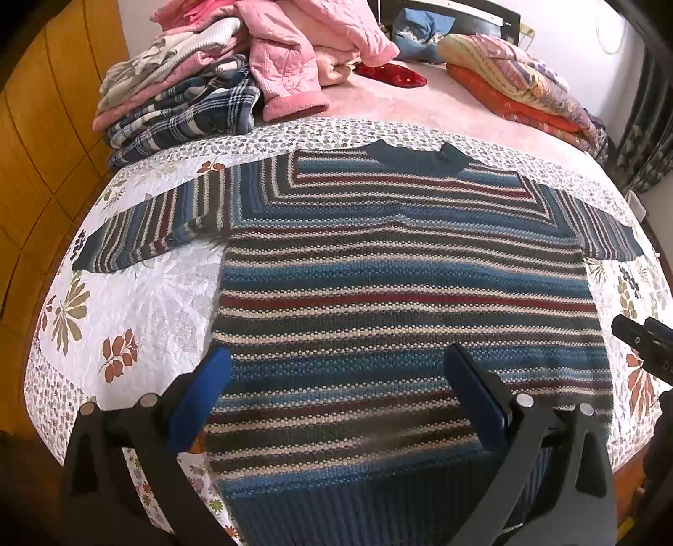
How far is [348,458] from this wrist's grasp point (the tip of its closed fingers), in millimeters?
124

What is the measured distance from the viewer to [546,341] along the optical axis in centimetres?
21.9

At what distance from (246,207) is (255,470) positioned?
297 mm

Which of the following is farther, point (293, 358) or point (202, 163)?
point (202, 163)

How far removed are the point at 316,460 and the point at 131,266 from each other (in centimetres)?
34.7

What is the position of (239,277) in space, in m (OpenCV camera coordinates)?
(-0.107, 0.001, 0.264)

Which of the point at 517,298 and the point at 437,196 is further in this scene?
the point at 437,196

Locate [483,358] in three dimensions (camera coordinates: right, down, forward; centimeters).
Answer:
(14.4, 8.2, 21.7)

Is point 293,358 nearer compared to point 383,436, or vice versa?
point 383,436

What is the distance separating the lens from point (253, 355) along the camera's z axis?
0.728ft

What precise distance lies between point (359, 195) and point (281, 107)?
0.300m

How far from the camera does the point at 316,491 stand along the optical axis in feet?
0.516

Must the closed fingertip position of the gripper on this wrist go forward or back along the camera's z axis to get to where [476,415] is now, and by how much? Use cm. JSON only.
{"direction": "back", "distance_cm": 5.4}

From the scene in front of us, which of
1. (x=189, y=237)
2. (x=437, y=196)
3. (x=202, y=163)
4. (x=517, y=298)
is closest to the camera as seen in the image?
(x=517, y=298)

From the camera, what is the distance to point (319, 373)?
0.215m

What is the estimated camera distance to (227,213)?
11.69 inches

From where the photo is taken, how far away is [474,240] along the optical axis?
0.291 m

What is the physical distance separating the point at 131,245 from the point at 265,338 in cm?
28.2

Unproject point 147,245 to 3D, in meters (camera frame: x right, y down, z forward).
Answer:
(-0.263, -0.042, 0.282)

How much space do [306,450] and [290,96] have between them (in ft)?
1.923

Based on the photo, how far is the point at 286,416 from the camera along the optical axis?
0.636ft

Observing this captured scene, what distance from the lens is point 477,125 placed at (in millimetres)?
515

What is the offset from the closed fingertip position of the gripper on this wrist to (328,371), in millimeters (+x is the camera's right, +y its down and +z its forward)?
(-8, 49, 85)

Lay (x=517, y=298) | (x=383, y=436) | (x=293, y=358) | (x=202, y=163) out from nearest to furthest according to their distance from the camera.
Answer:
(x=383, y=436), (x=293, y=358), (x=517, y=298), (x=202, y=163)

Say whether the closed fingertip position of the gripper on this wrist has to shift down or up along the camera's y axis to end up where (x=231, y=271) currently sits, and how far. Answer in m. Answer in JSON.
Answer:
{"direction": "up", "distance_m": 0.039}

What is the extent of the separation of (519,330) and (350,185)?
0.289m

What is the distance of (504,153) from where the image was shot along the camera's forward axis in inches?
17.43
